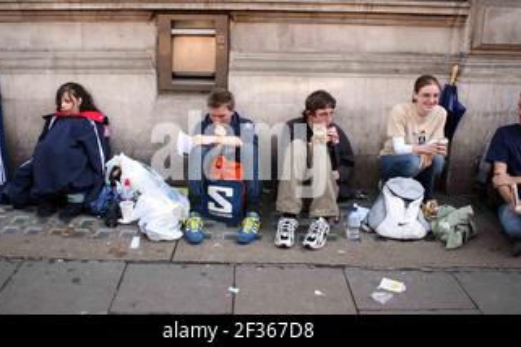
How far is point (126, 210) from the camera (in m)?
5.027
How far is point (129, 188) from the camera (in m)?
5.225
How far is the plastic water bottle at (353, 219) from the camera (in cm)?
499.8
